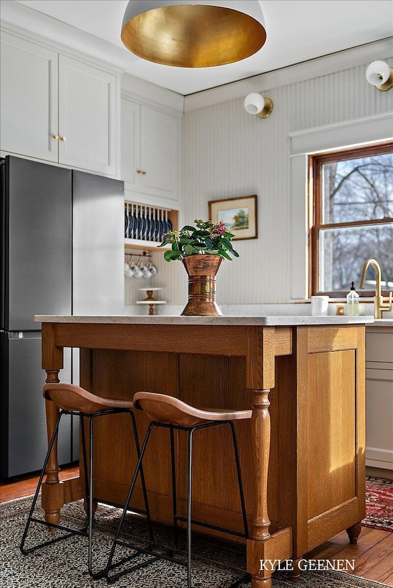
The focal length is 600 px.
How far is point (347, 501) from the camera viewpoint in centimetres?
245

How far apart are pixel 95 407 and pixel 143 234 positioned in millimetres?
2831

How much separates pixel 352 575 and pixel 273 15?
3.23 metres

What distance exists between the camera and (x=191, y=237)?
2547mm

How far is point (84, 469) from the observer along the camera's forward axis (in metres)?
2.87

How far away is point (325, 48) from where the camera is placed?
430 cm

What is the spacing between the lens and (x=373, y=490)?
131 inches

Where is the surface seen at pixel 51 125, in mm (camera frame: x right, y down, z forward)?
(-944, -1096, 3896)

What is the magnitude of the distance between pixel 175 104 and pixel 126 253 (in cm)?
139

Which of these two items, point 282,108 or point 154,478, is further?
point 282,108

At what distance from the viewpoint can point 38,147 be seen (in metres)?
3.81

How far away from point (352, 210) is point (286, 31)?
133 centimetres

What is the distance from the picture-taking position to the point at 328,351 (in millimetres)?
2352

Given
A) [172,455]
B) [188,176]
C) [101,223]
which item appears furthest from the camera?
[188,176]

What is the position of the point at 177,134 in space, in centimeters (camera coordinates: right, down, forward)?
(-17, -143, 538)

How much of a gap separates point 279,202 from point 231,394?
270 cm

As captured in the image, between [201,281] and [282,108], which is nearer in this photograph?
[201,281]

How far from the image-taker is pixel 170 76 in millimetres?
4883

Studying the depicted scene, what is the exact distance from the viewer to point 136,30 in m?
2.46

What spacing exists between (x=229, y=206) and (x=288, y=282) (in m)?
0.89

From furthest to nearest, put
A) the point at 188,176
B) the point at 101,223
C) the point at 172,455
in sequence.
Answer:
the point at 188,176 → the point at 101,223 → the point at 172,455

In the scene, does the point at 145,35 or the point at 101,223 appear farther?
the point at 101,223

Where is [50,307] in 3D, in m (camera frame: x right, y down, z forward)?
(-0.91, 0.09, 3.75)
